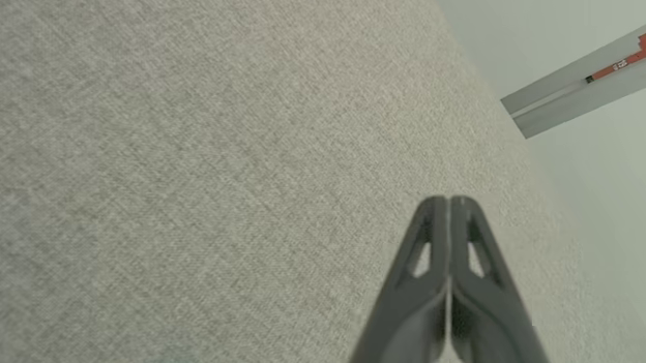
depth at the spot at [393, 71] (millimeters)	290
distance camera to the spot at [427, 178] (millimeters)	270
the spot at [393, 103] → the spot at [393, 71] length (millimeters)	25
the spot at [125, 354] vs the spot at [640, 36] nearer	spot at [125, 354]
point-to-point distance the spot at [125, 354]–the spot at [245, 40] (millimeters)	128
Distance (the spot at [376, 87], the spot at [640, 36]) (millimeters)	532
